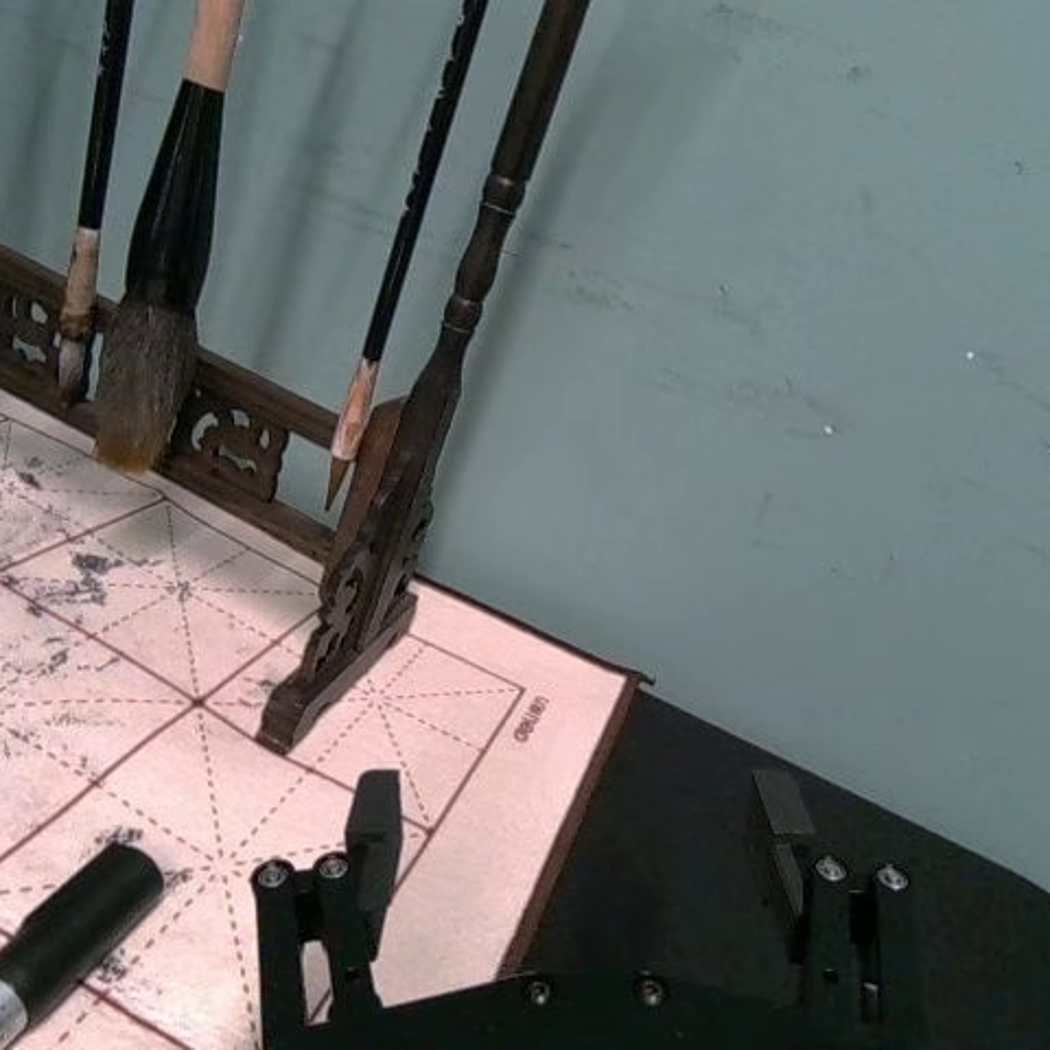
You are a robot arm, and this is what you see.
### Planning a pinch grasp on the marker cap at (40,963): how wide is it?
2.0 cm

